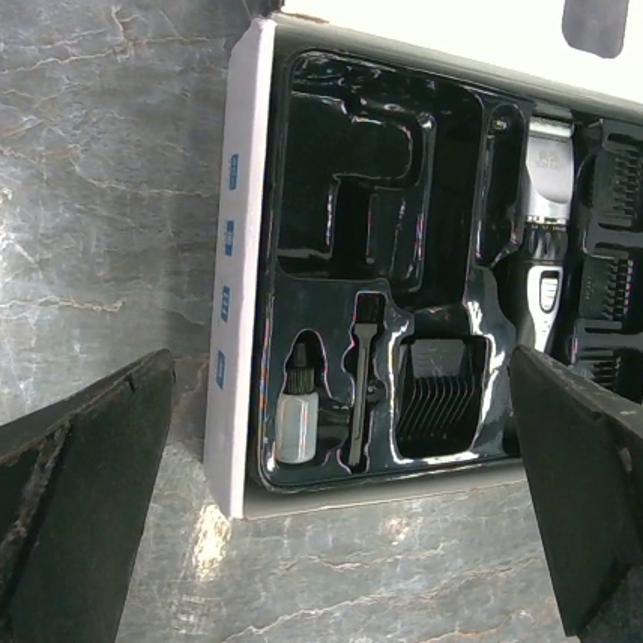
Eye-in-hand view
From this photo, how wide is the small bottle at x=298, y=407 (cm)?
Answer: 1.8
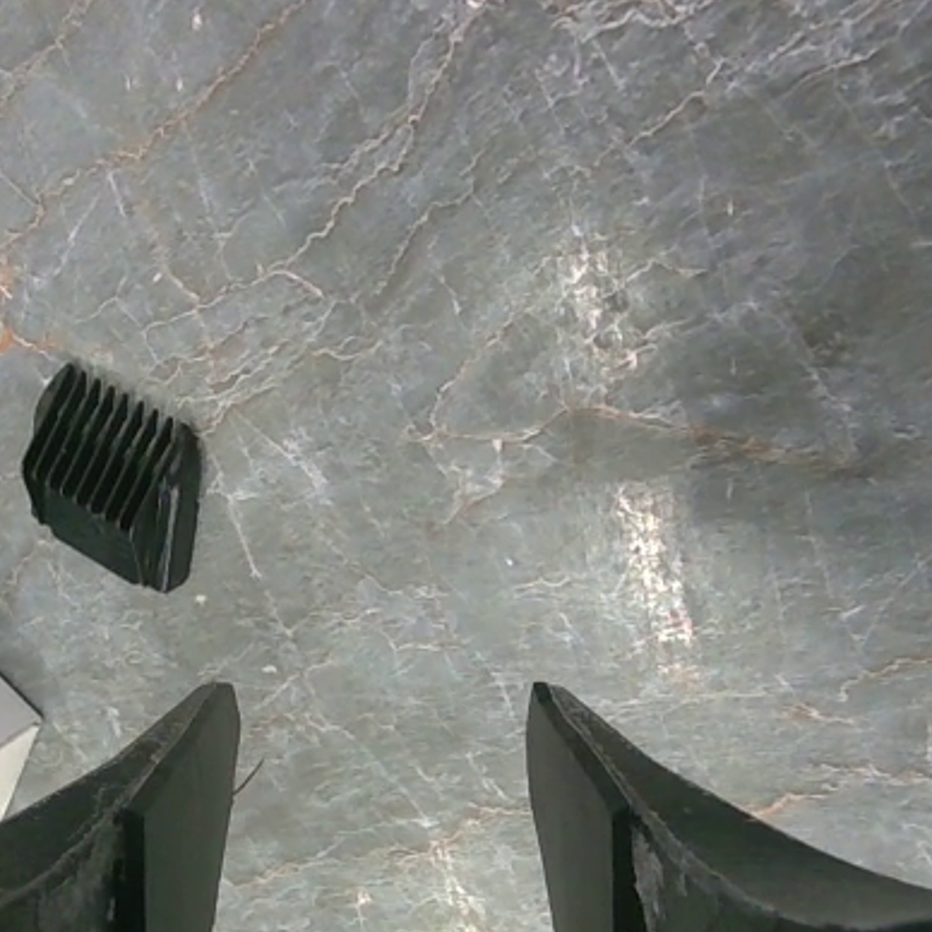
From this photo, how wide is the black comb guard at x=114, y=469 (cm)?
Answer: 4.8
